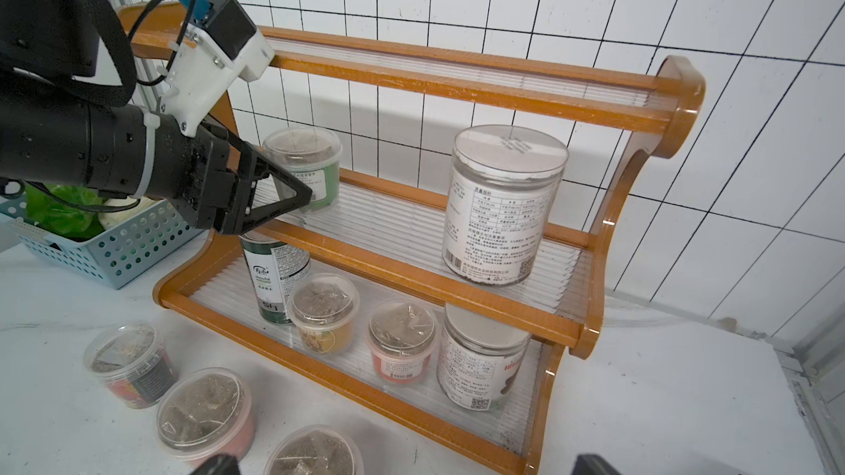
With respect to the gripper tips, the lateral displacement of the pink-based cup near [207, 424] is 18cm to the left.
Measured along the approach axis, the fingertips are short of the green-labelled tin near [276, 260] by 29cm.
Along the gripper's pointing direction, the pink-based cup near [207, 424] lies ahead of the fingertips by 16cm.
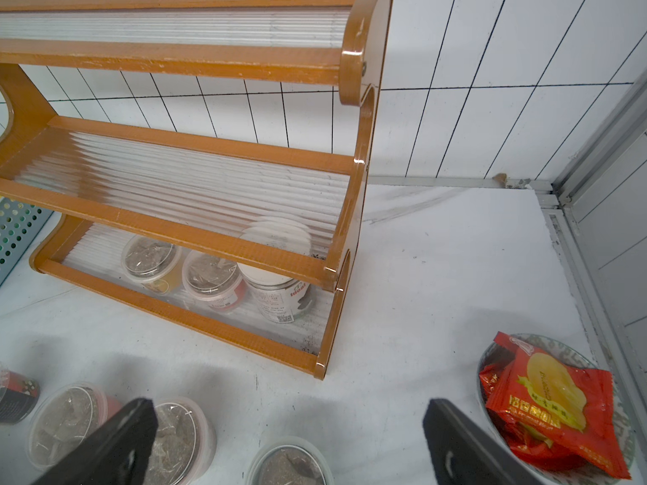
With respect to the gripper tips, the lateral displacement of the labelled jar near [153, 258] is 18cm to the left.
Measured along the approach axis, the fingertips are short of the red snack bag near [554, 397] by 11cm.
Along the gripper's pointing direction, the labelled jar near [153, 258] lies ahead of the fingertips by 26cm.
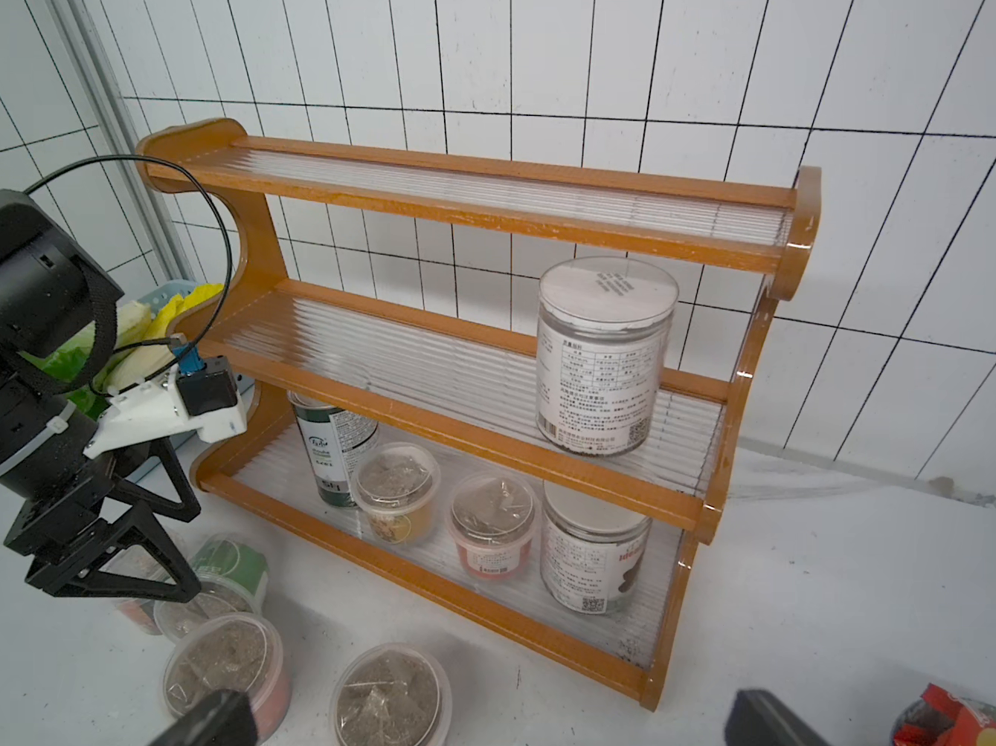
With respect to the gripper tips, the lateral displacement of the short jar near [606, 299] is 7cm to the right.
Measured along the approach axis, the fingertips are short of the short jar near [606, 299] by 24cm.
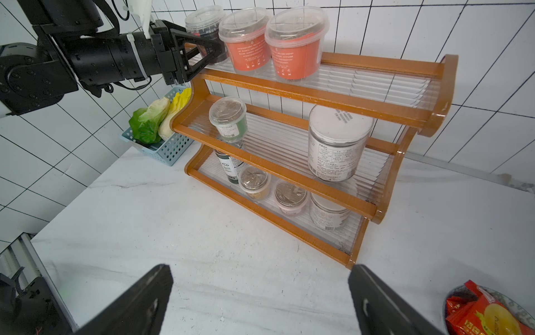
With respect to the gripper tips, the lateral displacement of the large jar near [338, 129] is 10cm to the right.
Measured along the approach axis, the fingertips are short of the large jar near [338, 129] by 18cm.
